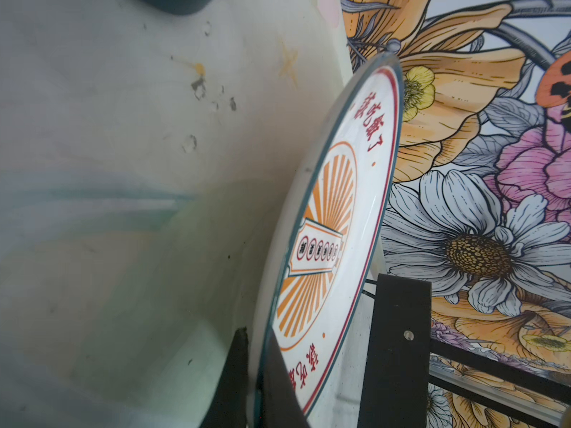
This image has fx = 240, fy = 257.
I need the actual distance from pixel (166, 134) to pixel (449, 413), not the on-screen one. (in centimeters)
102.0 cm
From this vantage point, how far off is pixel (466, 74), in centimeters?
26.7 cm
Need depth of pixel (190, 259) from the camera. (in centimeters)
9.0 cm
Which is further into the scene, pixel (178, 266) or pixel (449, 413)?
pixel (449, 413)
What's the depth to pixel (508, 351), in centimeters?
59.7 cm
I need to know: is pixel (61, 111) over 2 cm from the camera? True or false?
true
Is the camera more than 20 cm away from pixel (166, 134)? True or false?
false
